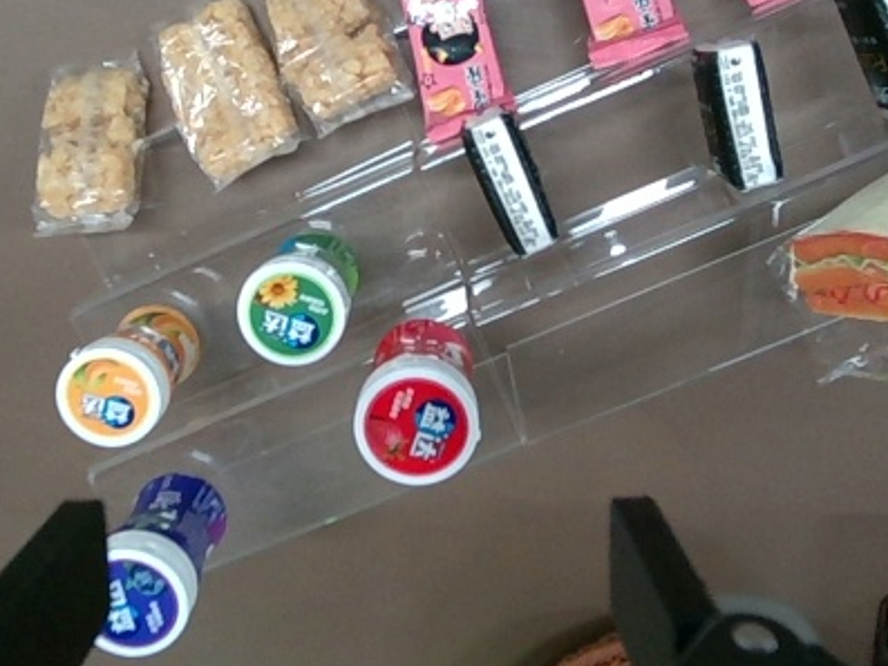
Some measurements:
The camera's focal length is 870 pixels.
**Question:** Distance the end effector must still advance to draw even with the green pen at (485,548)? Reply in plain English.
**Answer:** No green pen in view, so I can't say.

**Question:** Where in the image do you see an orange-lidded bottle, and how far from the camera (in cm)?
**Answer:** (121,383), 43.9 cm

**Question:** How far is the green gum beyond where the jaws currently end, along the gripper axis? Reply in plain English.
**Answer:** 27.3 cm or so.

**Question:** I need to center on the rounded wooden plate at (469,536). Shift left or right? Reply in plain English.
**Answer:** There isn't a rounded wooden plate in this view.

